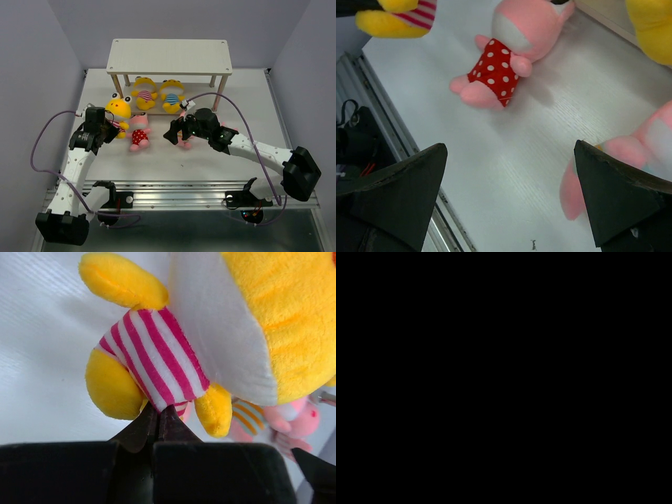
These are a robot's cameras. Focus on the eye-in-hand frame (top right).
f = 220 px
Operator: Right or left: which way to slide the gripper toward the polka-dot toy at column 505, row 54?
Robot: left
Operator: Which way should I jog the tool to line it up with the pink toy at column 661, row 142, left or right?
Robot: right
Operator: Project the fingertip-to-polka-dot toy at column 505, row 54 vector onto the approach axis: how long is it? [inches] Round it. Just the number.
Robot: 7
